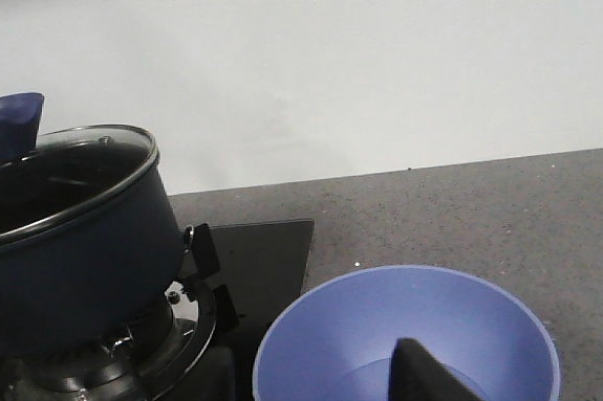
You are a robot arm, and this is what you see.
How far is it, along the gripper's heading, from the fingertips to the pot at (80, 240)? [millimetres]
177
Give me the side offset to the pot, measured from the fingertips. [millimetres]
130 to the left
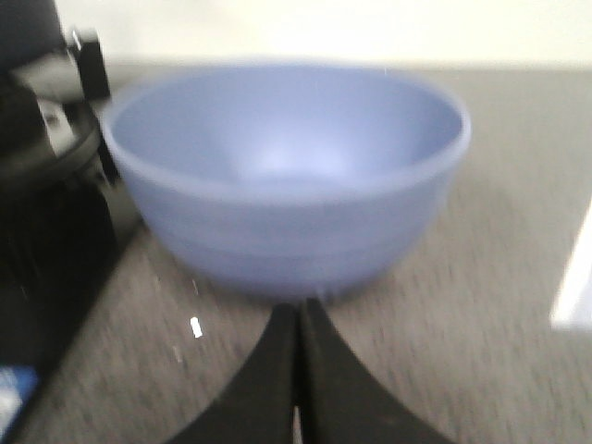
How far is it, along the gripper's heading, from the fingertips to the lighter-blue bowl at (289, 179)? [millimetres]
167
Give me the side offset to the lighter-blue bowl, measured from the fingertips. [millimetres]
5 to the left
